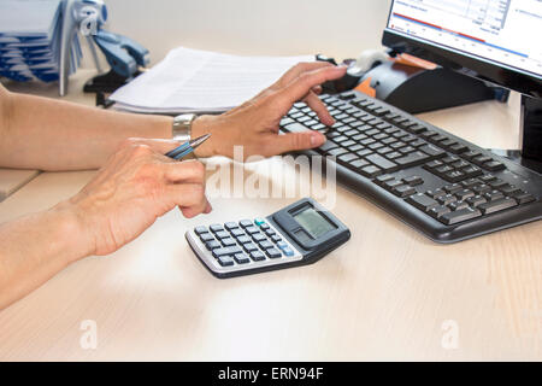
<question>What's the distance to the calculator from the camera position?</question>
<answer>736 millimetres.</answer>
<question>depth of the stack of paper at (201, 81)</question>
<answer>1090 millimetres.</answer>
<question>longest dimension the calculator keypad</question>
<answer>94 millimetres.</answer>
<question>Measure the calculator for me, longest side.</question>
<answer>128 millimetres.</answer>
